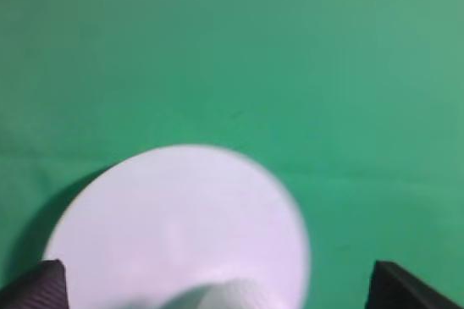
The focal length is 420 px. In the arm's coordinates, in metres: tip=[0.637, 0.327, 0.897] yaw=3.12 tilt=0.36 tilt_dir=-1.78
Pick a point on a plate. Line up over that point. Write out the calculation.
Plate: at (172, 249)
Spot straight below the gripper: (208, 248)
Gap right in the picture: about -0.016 m
Gap up in the picture: about 0.000 m
Picture right, in the arm's axes = (cos(yaw), sin(yaw)) = (cos(3.12), sin(3.12)) = (-1.000, 0.022)
Picture up, in the arm's axes = (-sin(yaw), cos(yaw)) = (-0.022, -1.000)
Move = gap right * picture right + gap up * picture up = -0.016 * (-1.000, 0.022) + 0.000 * (-0.022, -1.000) = (0.016, 0.000) m
Goal = tip + move = (0.637, 0.327) + (0.016, 0.000) = (0.653, 0.327) m
Distance to move = sqrt(0.016^2 + 0.000^2) = 0.016 m
Lined up to begin with (within 0.02 m)? 0.016 < 0.02, so yes
